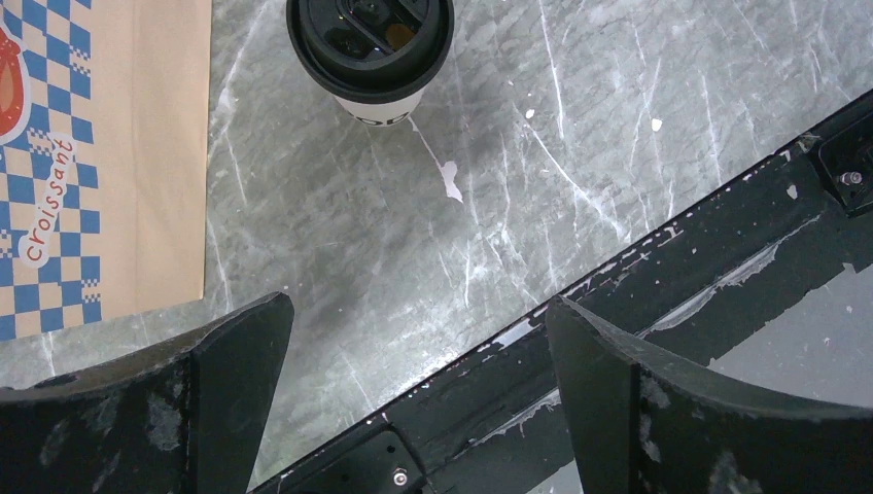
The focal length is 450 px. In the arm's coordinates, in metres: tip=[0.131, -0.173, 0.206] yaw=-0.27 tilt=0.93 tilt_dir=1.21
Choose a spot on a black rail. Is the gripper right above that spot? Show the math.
Black rail: at (669, 309)
Going straight down, the gripper lands at: (398, 280)
Offset right in the image ≈ 0.221 m
Offset up in the image ≈ -0.023 m
Image right, in the arm's axes = (cos(yaw), sin(yaw)) = (cos(-0.27), sin(-0.27)) = (0.964, -0.267)
Image up, in the arm's axes = (-sin(yaw), cos(yaw)) = (0.267, 0.964)
Move = offset right × image right + offset up × image up = 0.221 × (0.964, -0.267) + (-0.023) × (0.267, 0.964) = (0.207, -0.081) m
Goal = tip + move = (0.131, -0.173) + (0.207, -0.081) = (0.338, -0.254) m
Distance to move = √(0.207² + (-0.081)²) = 0.222 m
Lined up (within 0.02 m)? 0.222 ≥ 0.02, so no
